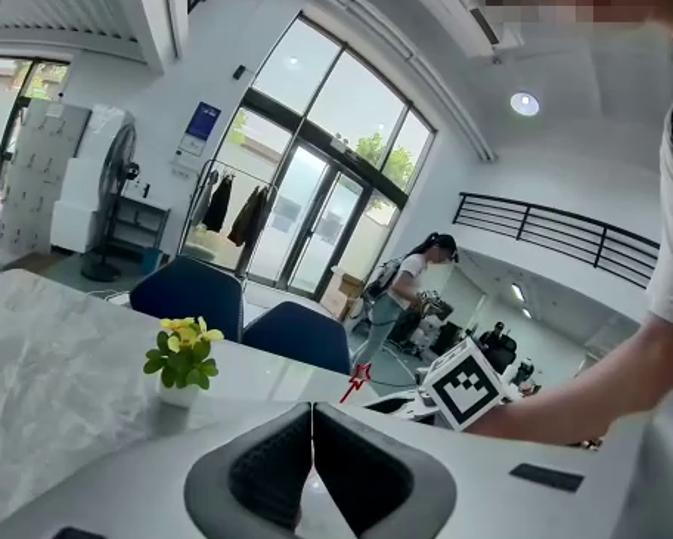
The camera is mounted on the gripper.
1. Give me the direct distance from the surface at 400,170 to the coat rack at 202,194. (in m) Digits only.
4.6
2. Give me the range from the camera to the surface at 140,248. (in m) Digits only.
2.6
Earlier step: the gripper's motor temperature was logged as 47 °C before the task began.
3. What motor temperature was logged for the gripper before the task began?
47 °C
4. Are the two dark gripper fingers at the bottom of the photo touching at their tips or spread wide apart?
The tips of the gripper fingers are touching or very nearly touching.
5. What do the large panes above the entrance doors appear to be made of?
Transparent glass
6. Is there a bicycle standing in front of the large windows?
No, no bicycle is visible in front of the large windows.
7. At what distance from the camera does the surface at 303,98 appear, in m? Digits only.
3.8
